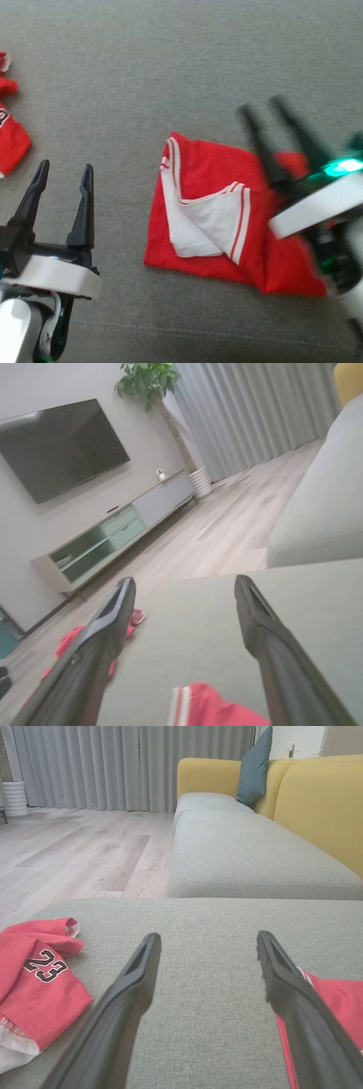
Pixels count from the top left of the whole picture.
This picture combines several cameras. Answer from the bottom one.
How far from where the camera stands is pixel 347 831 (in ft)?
2.63

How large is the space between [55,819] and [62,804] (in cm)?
83.0

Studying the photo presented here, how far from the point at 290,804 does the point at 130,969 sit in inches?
57.90

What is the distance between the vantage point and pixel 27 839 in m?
2.17

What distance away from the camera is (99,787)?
3.52 meters

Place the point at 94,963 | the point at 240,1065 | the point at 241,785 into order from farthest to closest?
the point at 241,785, the point at 94,963, the point at 240,1065

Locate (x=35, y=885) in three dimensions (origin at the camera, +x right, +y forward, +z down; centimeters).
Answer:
(-77.5, 139.3, -11.8)

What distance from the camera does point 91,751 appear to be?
3.33 metres

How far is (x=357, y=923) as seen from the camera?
0.36m

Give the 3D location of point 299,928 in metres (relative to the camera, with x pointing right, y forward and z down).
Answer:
(0.174, 0.348, 0.032)

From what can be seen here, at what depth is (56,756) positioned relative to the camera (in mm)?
3364

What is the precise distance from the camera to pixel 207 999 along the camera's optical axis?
243 millimetres

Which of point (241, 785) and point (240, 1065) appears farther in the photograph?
point (241, 785)

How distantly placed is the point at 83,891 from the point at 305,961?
1.23 m

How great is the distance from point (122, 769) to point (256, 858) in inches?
132.22

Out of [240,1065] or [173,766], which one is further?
[173,766]

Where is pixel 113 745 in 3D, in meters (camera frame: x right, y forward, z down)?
(-0.860, 3.291, -2.076)

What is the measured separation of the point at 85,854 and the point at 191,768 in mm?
1549

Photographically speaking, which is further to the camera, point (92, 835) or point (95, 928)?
point (92, 835)

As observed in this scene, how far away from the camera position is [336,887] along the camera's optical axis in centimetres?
62.3

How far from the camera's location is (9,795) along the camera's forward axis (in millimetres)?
2846

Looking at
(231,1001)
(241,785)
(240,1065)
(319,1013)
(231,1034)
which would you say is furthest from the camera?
(241,785)

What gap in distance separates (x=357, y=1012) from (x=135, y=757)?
3848 mm
